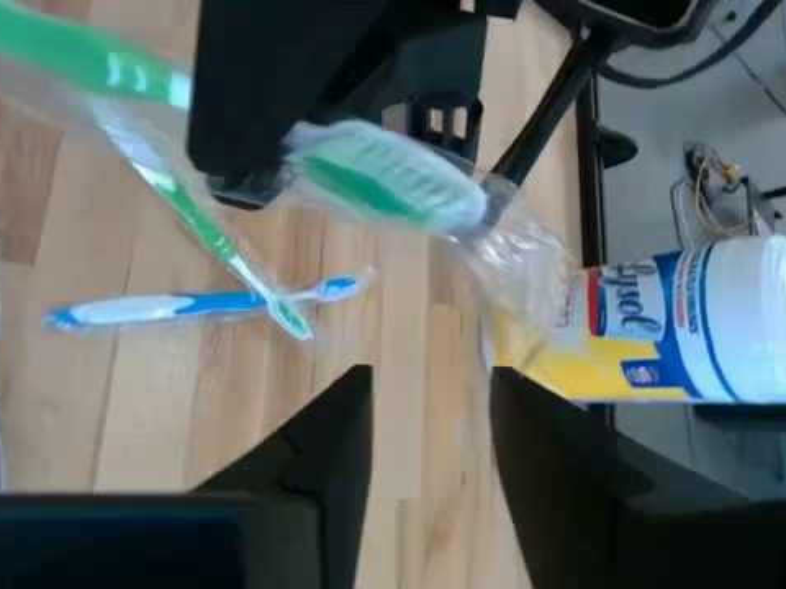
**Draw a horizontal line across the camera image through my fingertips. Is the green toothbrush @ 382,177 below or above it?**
above

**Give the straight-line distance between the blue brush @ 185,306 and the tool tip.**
22.5 centimetres

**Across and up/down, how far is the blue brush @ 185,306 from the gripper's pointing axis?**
left: 12.1 centimetres; down: 5.5 centimetres

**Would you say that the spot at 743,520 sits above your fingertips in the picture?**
no

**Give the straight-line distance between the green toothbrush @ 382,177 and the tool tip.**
4.7 centimetres

